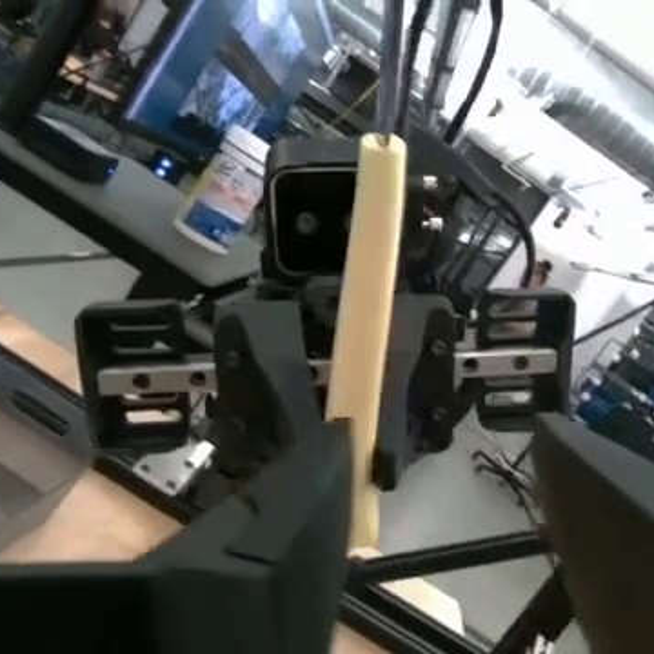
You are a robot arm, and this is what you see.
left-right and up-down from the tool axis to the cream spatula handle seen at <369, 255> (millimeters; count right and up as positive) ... (-13, +28)
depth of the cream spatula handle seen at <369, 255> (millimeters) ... 124
